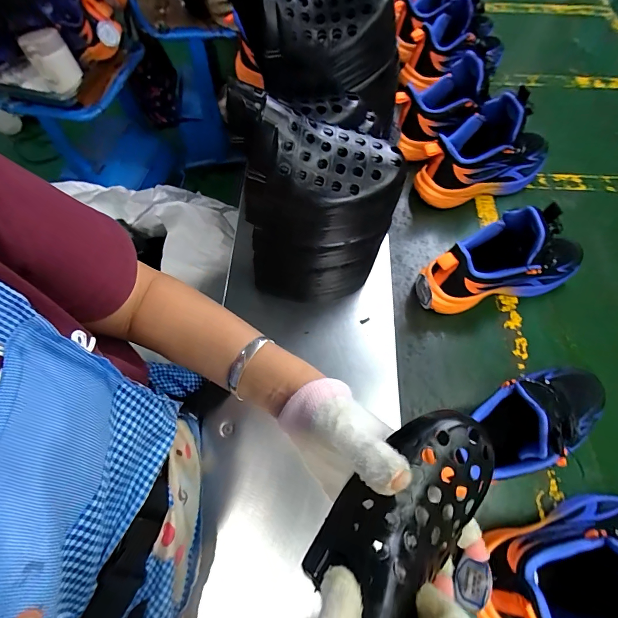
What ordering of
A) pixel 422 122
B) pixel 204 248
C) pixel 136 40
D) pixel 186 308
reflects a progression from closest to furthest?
pixel 186 308 < pixel 422 122 < pixel 204 248 < pixel 136 40

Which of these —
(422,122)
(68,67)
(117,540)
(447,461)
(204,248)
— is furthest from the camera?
(68,67)

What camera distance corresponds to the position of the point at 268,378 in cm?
28.6

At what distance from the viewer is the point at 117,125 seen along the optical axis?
1291 mm

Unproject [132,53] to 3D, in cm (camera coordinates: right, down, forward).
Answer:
(-55.4, -80.5, 110.2)

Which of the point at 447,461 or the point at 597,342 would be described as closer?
the point at 447,461

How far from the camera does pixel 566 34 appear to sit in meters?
0.88

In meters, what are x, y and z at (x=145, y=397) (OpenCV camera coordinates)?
(-0.124, 0.067, 0.266)

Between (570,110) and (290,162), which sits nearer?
(290,162)

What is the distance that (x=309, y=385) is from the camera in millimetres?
261

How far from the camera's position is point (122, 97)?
1.30 m

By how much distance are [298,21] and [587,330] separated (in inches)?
22.15

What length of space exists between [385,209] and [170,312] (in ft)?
0.77

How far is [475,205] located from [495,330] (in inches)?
9.08

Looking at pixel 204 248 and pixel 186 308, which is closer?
pixel 186 308

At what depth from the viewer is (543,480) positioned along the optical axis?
1.372 ft

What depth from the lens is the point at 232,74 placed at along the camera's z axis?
4.855 feet

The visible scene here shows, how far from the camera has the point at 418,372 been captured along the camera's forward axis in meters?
0.47

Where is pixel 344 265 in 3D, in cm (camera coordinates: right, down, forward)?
(4.4, -5.4, 43.2)

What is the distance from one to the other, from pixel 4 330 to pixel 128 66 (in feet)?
3.96

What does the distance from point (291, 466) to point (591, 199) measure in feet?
2.28

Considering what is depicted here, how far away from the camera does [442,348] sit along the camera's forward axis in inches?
19.30

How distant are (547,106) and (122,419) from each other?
94.2cm
